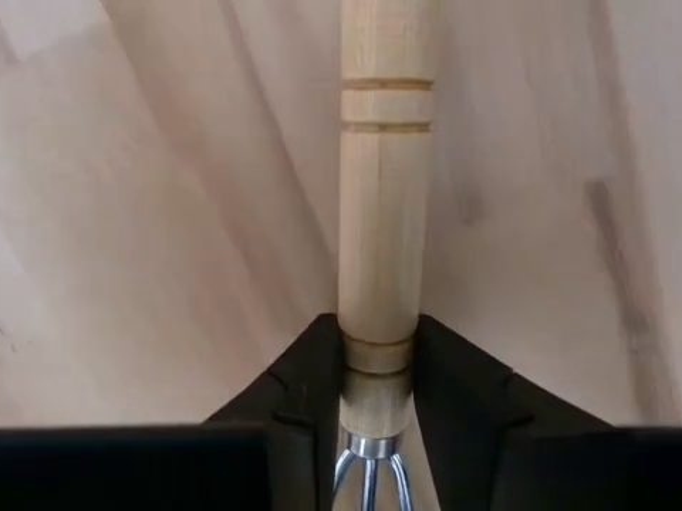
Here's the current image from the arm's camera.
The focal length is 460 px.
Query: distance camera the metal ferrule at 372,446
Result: About 10 centimeters.
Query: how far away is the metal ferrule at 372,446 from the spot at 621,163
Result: Approximately 8 centimeters.
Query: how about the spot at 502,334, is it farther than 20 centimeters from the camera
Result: No.
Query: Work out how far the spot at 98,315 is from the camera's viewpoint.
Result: I'd estimate 11 centimeters.
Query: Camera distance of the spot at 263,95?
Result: The spot at 263,95 sits about 10 centimeters away.
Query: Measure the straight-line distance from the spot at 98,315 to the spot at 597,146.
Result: About 12 centimeters.
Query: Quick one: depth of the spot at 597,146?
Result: That's 10 centimeters.
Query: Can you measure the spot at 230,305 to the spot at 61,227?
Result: Around 4 centimeters.
